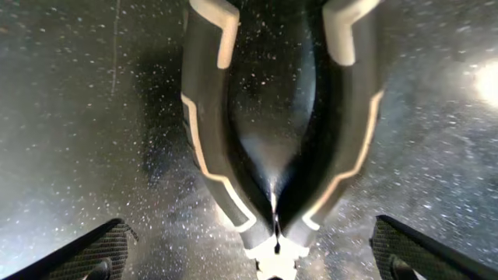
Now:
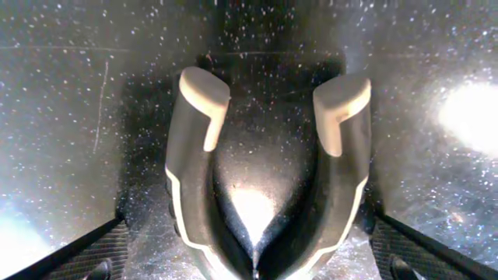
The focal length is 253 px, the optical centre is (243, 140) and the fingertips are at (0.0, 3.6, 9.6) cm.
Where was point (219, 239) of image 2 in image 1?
[238, 172]
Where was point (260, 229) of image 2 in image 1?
[277, 169]
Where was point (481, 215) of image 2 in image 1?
out of view
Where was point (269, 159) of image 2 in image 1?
[282, 89]
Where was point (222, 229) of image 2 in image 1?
[240, 164]
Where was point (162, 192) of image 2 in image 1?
[179, 132]
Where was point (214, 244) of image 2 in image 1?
[233, 176]
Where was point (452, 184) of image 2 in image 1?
[472, 107]
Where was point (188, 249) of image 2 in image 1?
[208, 187]
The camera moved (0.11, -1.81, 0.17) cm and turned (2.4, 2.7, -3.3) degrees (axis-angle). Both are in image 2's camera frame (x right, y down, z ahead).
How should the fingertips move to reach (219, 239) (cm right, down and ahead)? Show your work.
Match in image 1: (238, 172)
Lens distortion: small
With the camera's turn undone = (238, 172) rotated by (-2.4, -2.7, 3.3) degrees = (224, 182)
Parallax in y = 182 - 239 = -57 px
Pixels from centre = 182 - 140 = 42 px
Depth = (focal length * move down - pixels from centre * move ahead) / parallax = (253 * (-1.81) - 42 * 0.17) / (-57) = (-457.93 - 7.14) / (-57) = -465.07 / (-57) = 8.2 cm
Right of the camera = (x - centre x) * depth / focal length = (219 - 243) * 8.2 / 253 = -0.8 cm
Down from the camera = (y - centre y) * depth / focal length = (239 - 140) * 8.2 / 253 = 3.2 cm
Offset = (right, down, depth) - fingertips = (-0.8, 3.2, 8.2) - (0.0, 3.6, 9.6) = (-0.8, -0.4, -1.4) cm
Between the fingers? maybe
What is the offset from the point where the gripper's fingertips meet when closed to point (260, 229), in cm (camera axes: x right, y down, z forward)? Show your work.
Match in image 1: (277, 169)
Lens distortion: small
With the camera's turn undone = (277, 169) rotated by (-2.4, -2.7, 3.3) degrees = (263, 181)
Parallax in y = 181 - 229 = -48 px
Pixels from centre = 181 - 140 = 41 px
Depth = (focal length * move down - pixels from centre * move ahead) / parallax = (253 * (-1.81) - 41 * 0.17) / (-48) = (-457.93 - 6.97) / (-48) = -464.9 / (-48) = 9.7 cm
Right of the camera = (x - centre x) * depth / focal length = (260 - 243) * 9.7 / 253 = 0.7 cm
Down from the camera = (y - centre y) * depth / focal length = (229 - 140) * 9.7 / 253 = 3.4 cm
Offset = (right, down, depth) - fingertips = (0.7, 3.4, 9.7) - (0.0, 3.6, 9.6) = (0.7, -0.2, 0.1) cm
Between the fingers? yes
